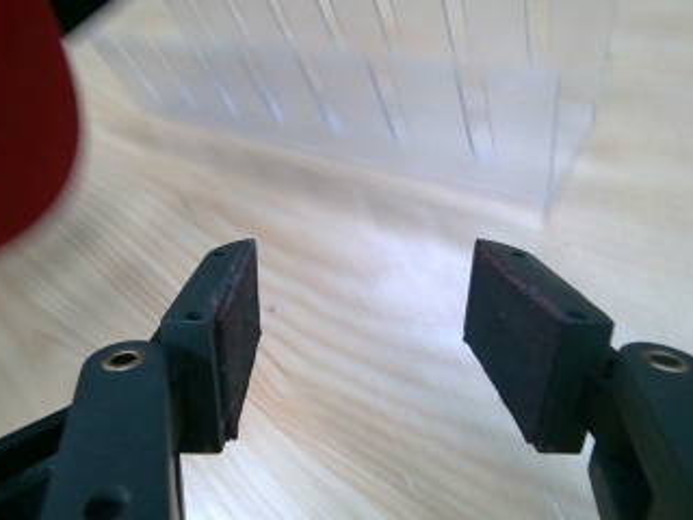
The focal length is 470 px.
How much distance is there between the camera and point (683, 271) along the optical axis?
0.584ft

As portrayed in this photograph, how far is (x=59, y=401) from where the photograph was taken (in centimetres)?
22.1

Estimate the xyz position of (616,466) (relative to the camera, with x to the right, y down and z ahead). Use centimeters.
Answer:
(3.9, 3.0, 7.0)

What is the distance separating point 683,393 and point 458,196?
0.550 ft

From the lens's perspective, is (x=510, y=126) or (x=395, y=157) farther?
(x=395, y=157)

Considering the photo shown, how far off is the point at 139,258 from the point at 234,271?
0.639ft

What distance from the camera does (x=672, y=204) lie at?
19.3cm

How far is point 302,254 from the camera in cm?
22.9

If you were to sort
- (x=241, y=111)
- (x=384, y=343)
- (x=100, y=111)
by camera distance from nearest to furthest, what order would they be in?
(x=384, y=343) → (x=241, y=111) → (x=100, y=111)

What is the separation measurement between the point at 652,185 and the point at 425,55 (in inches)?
5.10

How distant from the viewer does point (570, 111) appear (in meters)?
0.225

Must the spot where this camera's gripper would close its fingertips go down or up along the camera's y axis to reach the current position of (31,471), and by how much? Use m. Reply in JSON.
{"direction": "down", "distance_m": 0.023}

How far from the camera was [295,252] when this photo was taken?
9.11 inches

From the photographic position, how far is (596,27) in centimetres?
20.1

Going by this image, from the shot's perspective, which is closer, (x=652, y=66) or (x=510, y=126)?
(x=510, y=126)

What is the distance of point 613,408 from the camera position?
71 mm

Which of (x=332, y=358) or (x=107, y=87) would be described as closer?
(x=332, y=358)

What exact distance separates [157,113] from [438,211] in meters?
0.227

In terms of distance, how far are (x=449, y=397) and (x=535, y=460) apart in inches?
1.34

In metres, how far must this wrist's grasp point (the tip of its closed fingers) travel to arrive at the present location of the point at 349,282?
0.101

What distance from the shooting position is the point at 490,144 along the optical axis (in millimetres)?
193

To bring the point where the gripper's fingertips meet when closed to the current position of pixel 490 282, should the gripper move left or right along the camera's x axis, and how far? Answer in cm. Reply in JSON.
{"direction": "right", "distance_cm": 2.5}

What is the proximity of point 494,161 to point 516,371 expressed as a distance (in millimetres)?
132

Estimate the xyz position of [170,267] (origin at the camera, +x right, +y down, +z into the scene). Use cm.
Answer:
(-9.5, 0.4, 25.0)

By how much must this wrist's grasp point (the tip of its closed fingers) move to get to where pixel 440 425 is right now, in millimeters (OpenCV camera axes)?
(30, 53, 58)

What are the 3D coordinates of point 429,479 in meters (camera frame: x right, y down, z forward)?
(0.028, 0.075, 0.162)

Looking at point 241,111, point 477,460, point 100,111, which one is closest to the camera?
point 477,460
